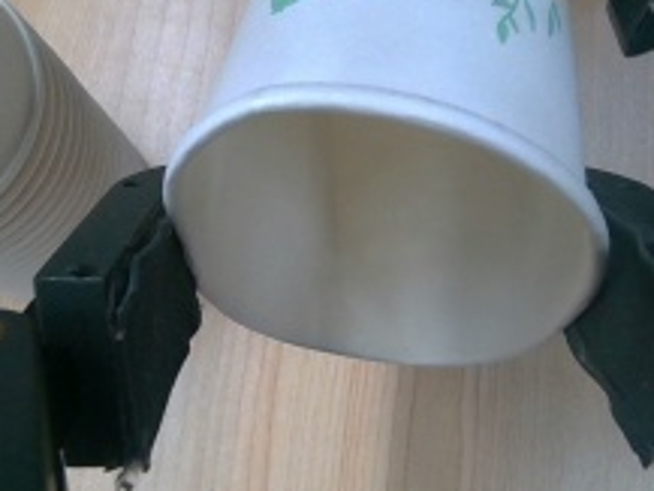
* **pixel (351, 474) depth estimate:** 22.9 cm
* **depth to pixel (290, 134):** 7.5 cm
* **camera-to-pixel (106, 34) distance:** 26.3 cm
